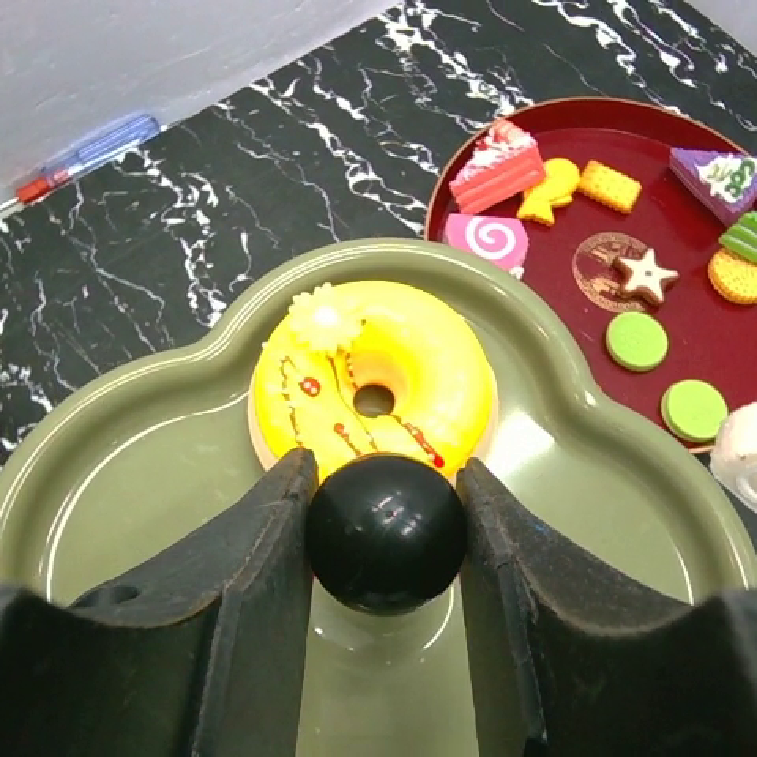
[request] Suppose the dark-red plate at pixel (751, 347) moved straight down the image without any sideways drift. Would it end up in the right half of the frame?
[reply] yes
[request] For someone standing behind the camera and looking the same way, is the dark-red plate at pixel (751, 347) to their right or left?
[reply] right
